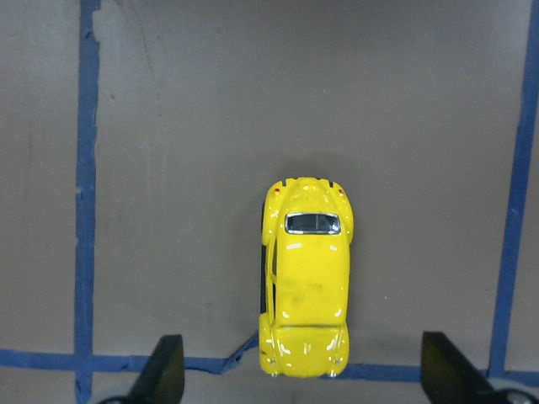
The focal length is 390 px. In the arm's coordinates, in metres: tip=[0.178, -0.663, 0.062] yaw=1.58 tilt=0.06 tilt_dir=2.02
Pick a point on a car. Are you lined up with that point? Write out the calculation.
Car: pixel (307, 218)
Where the gripper would land: (293, 321)
Offset right in the image ≈ 0.007 m
Offset up in the image ≈ 0.049 m
Image right, in the arm's axes = (cos(yaw), sin(yaw)) = (cos(1.58), sin(1.58)) = (-0.009, 1.000)
Image up, in the arm's axes = (-sin(yaw), cos(yaw)) = (-1.000, -0.009)
Move = offset right × image right + offset up × image up = 0.007 × (-0.009, 1.000) + 0.049 × (-1.000, -0.009) = (-0.049, 0.007) m
New position = tip + move = (0.178, -0.663) + (-0.049, 0.007) = (0.129, -0.656) m
Distance to move = √((-0.049)² + 0.007²) = 0.049 m
Lined up (within 0.02 m)? 0.049 ≥ 0.02, so no
